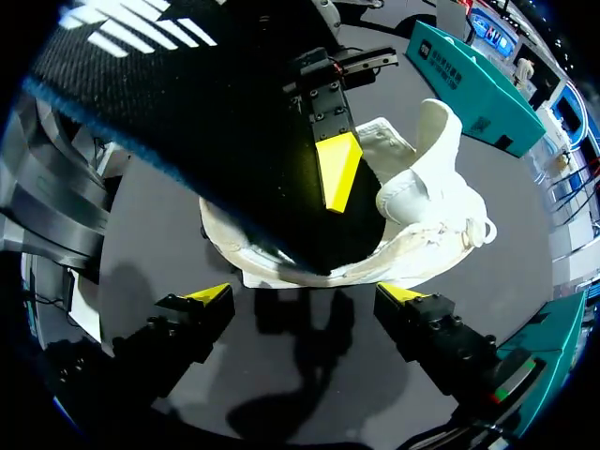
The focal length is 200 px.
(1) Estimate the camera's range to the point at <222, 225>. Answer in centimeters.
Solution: 9.4 cm
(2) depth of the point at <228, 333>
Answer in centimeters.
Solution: 16.6 cm
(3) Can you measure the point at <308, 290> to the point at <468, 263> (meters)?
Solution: 0.214 m
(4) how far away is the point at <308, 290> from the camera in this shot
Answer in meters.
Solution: 0.185 m
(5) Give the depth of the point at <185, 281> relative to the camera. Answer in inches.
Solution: 7.2 in
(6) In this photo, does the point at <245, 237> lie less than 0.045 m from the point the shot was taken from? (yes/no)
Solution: no
